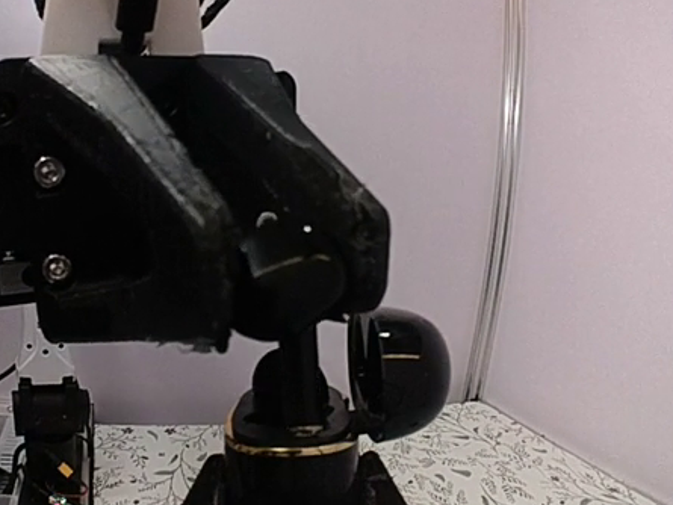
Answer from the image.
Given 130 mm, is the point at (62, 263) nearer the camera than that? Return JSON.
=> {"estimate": true}
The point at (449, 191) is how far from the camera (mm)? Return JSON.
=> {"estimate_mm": 936}
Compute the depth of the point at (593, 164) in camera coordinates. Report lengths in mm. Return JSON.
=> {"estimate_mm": 786}
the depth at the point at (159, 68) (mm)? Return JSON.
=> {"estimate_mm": 111}
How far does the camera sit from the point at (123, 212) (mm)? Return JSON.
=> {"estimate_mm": 99}
